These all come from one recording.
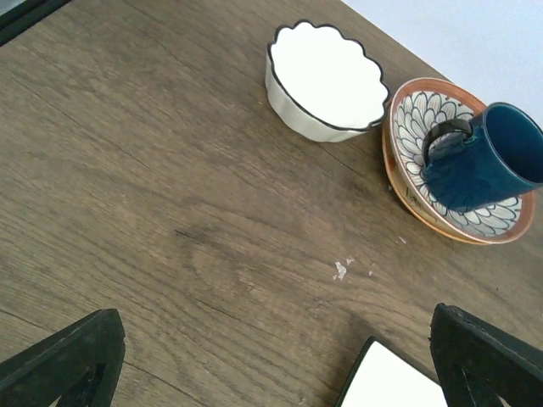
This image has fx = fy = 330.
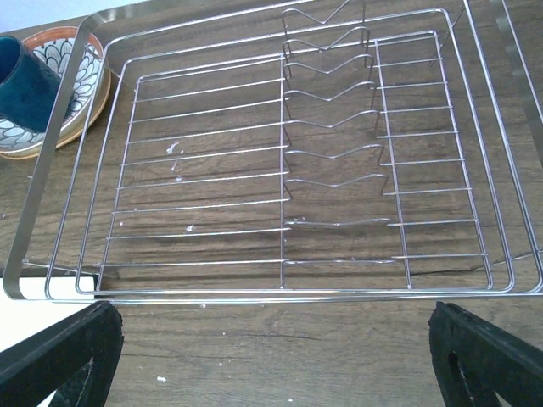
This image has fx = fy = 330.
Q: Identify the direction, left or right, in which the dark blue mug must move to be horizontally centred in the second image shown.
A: right
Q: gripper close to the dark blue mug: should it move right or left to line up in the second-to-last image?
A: right
